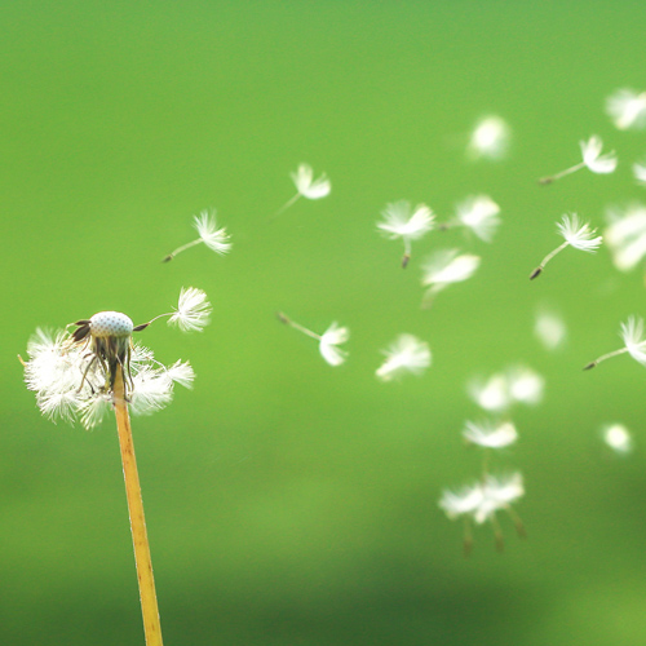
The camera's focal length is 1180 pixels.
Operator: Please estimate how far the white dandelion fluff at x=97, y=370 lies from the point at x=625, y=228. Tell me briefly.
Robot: Around 18.8 cm, point to point.
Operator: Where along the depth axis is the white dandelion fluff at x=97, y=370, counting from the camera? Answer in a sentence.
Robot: The white dandelion fluff at x=97, y=370 sits about 24.1 cm away.
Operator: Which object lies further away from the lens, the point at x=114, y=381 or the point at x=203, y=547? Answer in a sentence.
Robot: The farther one is the point at x=203, y=547.
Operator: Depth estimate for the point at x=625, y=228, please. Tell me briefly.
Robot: 36.2 cm from the camera.
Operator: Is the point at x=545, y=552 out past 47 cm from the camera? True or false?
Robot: false
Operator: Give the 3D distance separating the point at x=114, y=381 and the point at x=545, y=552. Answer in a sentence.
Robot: It's about 16.9 cm.
